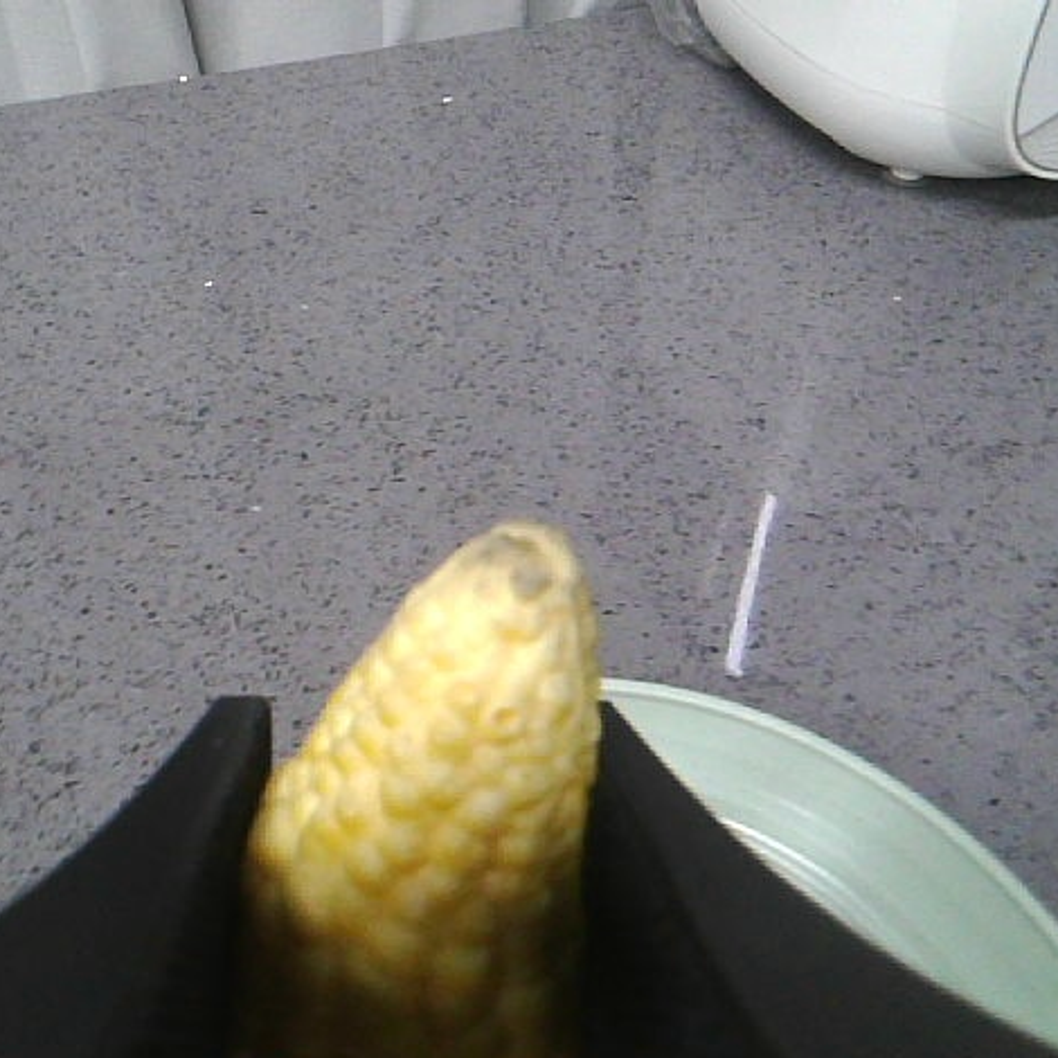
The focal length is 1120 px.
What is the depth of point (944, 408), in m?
0.35
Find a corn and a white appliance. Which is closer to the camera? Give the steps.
Corn: pixel (410, 872), depth ≈ 8.8 cm
White appliance: pixel (942, 88), depth ≈ 38.0 cm
Depths: 8.8 < 38.0
Closer to the camera: corn
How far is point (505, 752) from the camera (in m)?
0.09
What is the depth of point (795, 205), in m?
0.43
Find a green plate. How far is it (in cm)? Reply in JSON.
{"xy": [856, 843], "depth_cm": 23.2}
